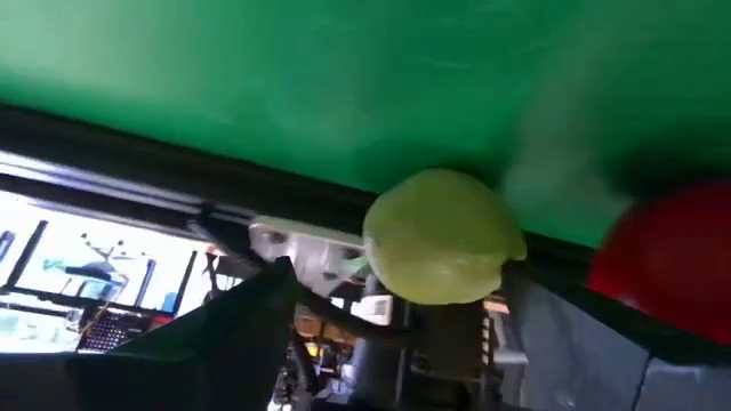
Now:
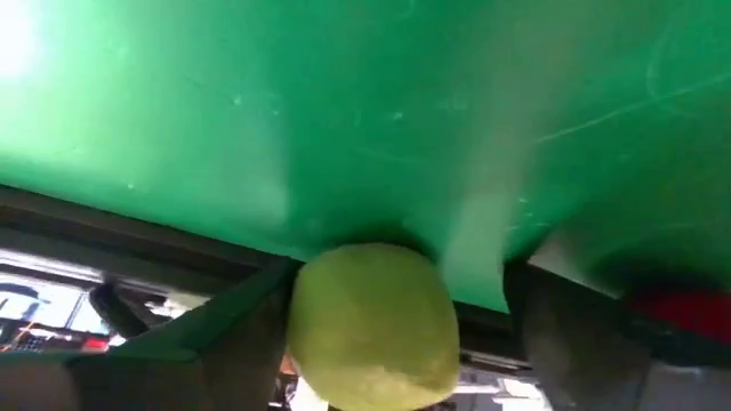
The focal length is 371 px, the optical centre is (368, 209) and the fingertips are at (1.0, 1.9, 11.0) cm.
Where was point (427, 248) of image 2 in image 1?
[483, 169]
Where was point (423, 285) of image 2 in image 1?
[473, 192]
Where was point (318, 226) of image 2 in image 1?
[390, 154]
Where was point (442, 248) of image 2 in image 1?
[503, 170]
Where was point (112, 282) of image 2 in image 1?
[208, 210]
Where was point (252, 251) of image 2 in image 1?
[333, 185]
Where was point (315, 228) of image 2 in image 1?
[388, 157]
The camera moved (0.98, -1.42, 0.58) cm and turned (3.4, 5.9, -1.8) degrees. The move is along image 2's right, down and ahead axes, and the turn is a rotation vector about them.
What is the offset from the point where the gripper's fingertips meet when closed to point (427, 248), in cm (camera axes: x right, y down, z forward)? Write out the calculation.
Match in image 1: (483, 169)
Lens distortion: small
Without the rotation = (483, 169) rotated by (-3.4, -5.9, 1.8) degrees = (443, 195)
Shift in y = 195 - 248 = -53 px
Pixels from centre = 195 - 209 = -14 px
Depth = (focal length * move down - pixels from centre * move ahead) / shift = (371 * (-1.42) - (-14) * 0.58) / (-53) = (-526.82 - (-8.12)) / (-53) = -518.7 / (-53) = 9.8 cm
Right of the camera = (x - centre x) * depth / focal length = (427 - 368) * 9.8 / 371 = 1.6 cm
Down from the camera = (y - centre y) * depth / focal length = (248 - 209) * 9.8 / 371 = 1.0 cm
Offset = (right, down, depth) - fingertips = (1.6, 1.0, 9.8) - (1.0, 1.9, 11.0) = (0.6, -0.9, -1.2) cm
Is that point where the fingertips would close? maybe
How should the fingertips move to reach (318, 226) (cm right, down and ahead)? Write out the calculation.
Match in image 1: (390, 154)
Lens distortion: small
Without the rotation = (390, 154) rotated by (-3.4, -5.9, 1.8) degrees = (353, 177)
Shift in y = 177 - 226 = -49 px
Pixels from centre = 177 - 209 = -32 px
Depth = (focal length * move down - pixels from centre * move ahead) / shift = (371 * (-1.42) - (-32) * 0.58) / (-49) = (-526.82 - (-18.56)) / (-49) = -508.26 / (-49) = 10.4 cm
Right of the camera = (x - centre x) * depth / focal length = (318 - 368) * 10.4 / 371 = -1.4 cm
Down from the camera = (y - centre y) * depth / focal length = (226 - 209) * 10.4 / 371 = 0.5 cm
Offset = (right, down, depth) - fingertips = (-1.4, 0.5, 10.4) - (1.0, 1.9, 11.0) = (-2.4, -1.4, -0.6) cm
Is that point where the fingertips would close? maybe
